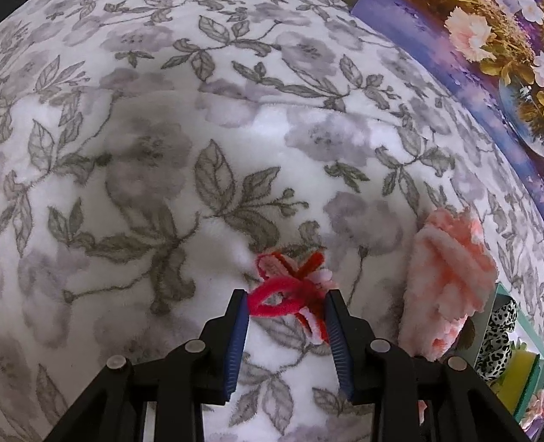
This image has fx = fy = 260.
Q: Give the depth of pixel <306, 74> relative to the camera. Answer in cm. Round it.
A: 21 cm
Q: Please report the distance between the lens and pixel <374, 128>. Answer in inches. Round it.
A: 8 in
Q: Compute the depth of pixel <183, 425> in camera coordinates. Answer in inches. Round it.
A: 2 in
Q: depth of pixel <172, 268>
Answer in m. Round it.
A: 0.14 m
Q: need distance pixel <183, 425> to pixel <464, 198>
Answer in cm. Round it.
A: 30 cm
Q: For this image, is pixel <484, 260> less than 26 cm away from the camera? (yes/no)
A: yes
